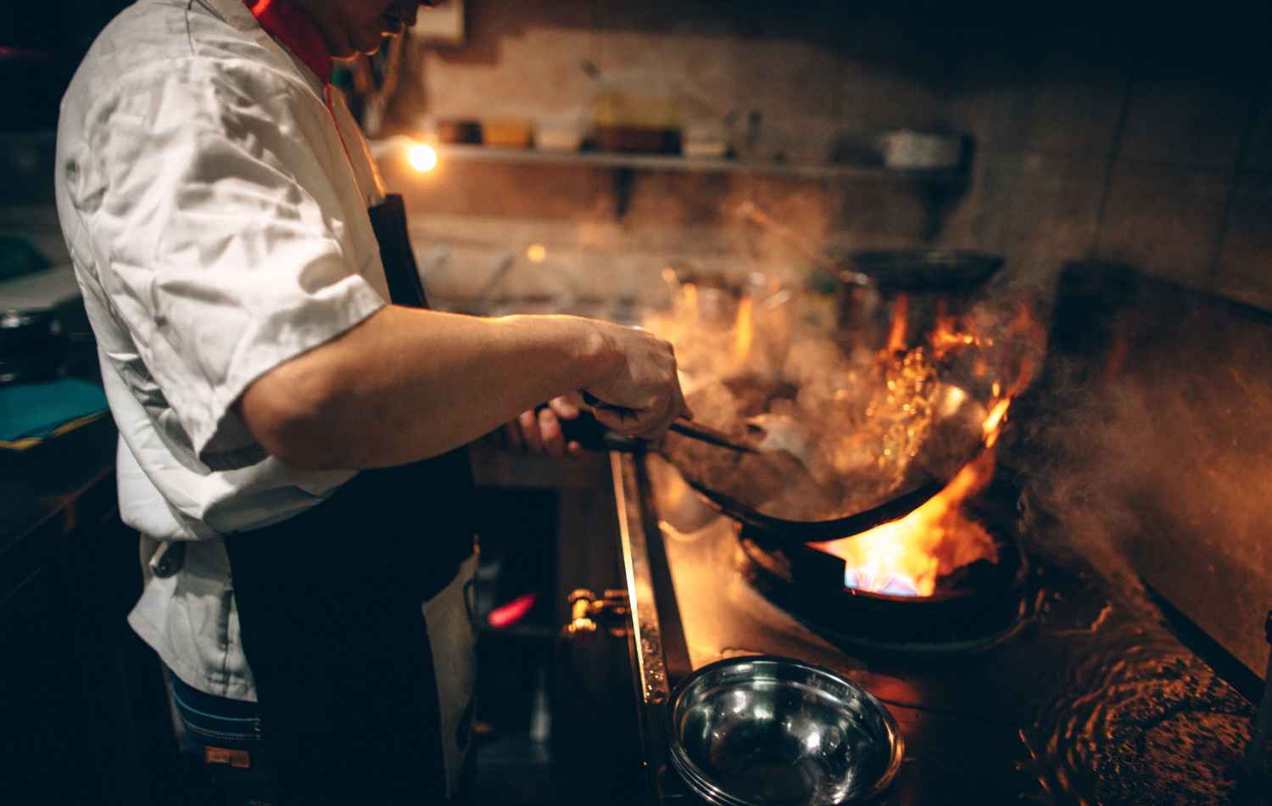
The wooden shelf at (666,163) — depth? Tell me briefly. Roughly 1.87 meters from the viewpoint.
